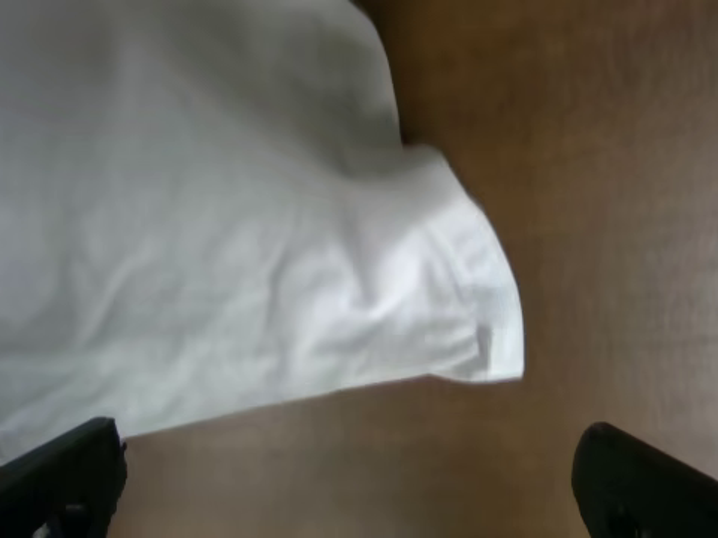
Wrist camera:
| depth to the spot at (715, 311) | 15.9 cm |
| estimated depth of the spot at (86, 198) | 20.9 cm |
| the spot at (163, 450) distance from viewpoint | 27.4 cm |
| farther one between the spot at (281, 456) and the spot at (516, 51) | the spot at (281, 456) |
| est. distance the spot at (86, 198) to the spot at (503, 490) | 22.5 cm |
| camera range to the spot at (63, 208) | 21.5 cm |
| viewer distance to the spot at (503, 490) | 21.6 cm |
